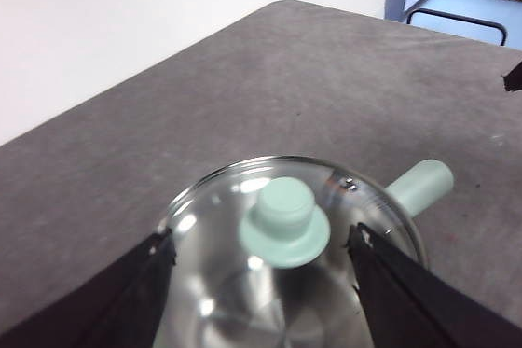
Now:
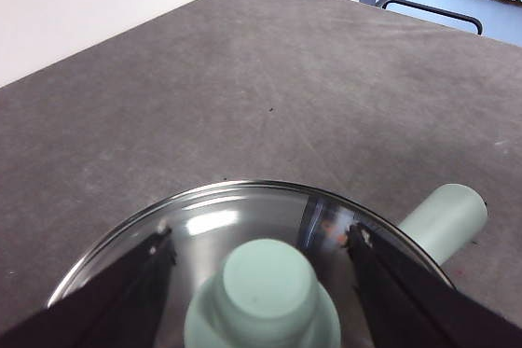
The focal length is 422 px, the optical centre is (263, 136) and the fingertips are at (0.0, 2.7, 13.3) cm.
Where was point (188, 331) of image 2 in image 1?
[242, 231]
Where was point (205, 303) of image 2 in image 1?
[251, 214]
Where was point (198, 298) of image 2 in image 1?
[247, 214]
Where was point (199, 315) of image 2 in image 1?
[248, 222]
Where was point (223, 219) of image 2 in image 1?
[261, 182]
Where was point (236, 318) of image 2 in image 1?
[269, 215]
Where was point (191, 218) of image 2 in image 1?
[241, 181]
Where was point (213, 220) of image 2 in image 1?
[255, 183]
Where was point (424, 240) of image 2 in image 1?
[401, 198]
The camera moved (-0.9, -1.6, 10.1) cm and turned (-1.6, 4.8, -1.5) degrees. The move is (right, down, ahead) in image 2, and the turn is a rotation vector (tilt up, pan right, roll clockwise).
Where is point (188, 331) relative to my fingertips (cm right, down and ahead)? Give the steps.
In image 1: (242, 231)
Lens distortion: small
Corrected for the turn = (242, 231) rotated by (1.6, -4.8, 1.5) degrees = (204, 218)
Shift in y = 218 - 331 = -113 px
Pixels from centre = 218 - 136 = 82 px
Depth = (focal length * move down - pixels from centre * move ahead) / shift = (422 * (-1.6) - 82 * 10.1) / (-113) = (-675.2 - 828.2) / (-113) = -1503.4 / (-113) = 13.3 cm
Right of the camera = (x - centre x) * depth / focal length = (188 - 263) * 13.3 / 422 = -2.4 cm
Down from the camera = (y - centre y) * depth / focal length = (331 - 136) * 13.3 / 422 = 6.1 cm
Offset = (right, down, depth) - fingertips = (-2.4, 6.1, 13.3) - (0.0, 2.7, 13.3) = (-2.4, 3.4, 0.0) cm
Between the fingers? no
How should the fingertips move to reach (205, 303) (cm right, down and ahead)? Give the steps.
In image 1: (251, 214)
Lens distortion: small
Corrected for the turn = (251, 214) rotated by (1.6, -4.8, 1.5) degrees = (214, 202)
Shift in y = 202 - 303 = -101 px
Pixels from centre = 202 - 136 = 66 px
Depth = (focal length * move down - pixels from centre * move ahead) / shift = (422 * (-1.6) - 66 * 10.1) / (-101) = (-675.2 - 666.6) / (-101) = -1341.8 / (-101) = 13.3 cm
Right of the camera = (x - centre x) * depth / focal length = (205 - 263) * 13.3 / 422 = -1.8 cm
Down from the camera = (y - centre y) * depth / focal length = (303 - 136) * 13.3 / 422 = 5.3 cm
Offset = (right, down, depth) - fingertips = (-1.8, 5.3, 13.3) - (0.0, 2.7, 13.3) = (-1.8, 2.6, 0.0) cm
Between the fingers? no
